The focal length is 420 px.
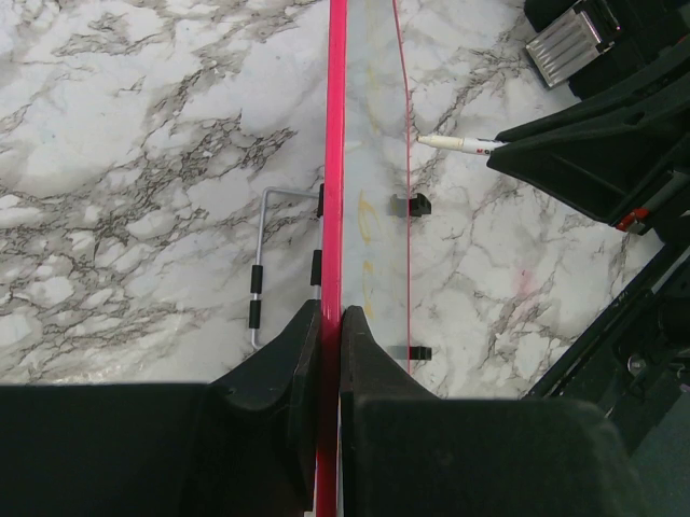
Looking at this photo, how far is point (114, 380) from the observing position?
1.132ft

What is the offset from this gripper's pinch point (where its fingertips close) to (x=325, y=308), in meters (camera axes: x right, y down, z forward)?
(0.000, -0.005, -0.022)

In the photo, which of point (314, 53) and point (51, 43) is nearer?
point (51, 43)

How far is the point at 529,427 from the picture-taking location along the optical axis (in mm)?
33

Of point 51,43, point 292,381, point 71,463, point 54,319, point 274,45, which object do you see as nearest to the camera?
point 71,463

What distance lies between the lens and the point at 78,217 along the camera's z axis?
354mm

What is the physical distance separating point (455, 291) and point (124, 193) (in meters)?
0.339

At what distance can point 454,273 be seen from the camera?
1.520 ft

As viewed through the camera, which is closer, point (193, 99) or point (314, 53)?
point (193, 99)

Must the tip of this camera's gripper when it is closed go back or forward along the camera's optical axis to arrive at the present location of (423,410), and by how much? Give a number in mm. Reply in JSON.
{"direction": "back", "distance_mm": 116}

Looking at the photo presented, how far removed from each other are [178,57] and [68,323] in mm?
262

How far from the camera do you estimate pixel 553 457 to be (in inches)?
1.24

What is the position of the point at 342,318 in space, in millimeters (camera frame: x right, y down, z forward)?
(-2, 17, 129)

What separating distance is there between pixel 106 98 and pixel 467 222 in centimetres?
38.1

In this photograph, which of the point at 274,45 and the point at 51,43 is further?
the point at 274,45

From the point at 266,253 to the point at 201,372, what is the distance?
0.397 feet

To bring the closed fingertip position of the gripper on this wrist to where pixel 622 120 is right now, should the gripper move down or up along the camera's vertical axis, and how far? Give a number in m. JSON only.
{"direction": "up", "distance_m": 0.093}

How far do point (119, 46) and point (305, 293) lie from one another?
0.938 feet

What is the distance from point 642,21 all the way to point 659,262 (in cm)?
30.6

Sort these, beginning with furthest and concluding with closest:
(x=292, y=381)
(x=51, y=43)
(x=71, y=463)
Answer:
(x=51, y=43) > (x=292, y=381) > (x=71, y=463)

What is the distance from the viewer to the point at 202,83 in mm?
404

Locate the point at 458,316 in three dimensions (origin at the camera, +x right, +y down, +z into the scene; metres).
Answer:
(0.120, 0.057, 0.458)

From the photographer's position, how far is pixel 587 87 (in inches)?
21.41

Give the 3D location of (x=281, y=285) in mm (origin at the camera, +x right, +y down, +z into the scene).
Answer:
(-62, 21, 401)

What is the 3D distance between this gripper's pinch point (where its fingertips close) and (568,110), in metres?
0.201

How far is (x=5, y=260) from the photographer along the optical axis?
333 millimetres

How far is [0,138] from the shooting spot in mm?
344
